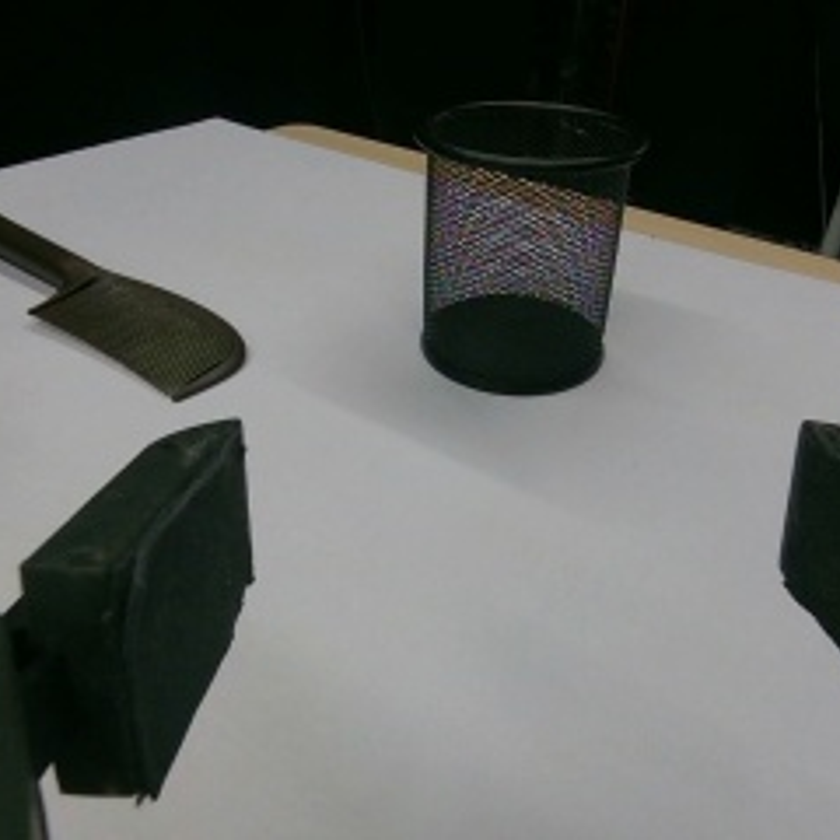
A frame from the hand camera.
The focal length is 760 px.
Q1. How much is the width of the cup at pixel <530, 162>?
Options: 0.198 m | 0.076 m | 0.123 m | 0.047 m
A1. 0.076 m

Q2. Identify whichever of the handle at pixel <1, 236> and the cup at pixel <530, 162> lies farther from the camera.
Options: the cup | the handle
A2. the handle

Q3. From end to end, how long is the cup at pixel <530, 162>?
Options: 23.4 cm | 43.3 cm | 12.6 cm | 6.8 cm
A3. 12.6 cm

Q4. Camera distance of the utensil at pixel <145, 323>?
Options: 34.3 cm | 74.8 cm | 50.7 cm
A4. 34.3 cm

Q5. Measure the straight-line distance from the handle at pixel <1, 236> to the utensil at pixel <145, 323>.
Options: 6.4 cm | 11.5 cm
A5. 11.5 cm

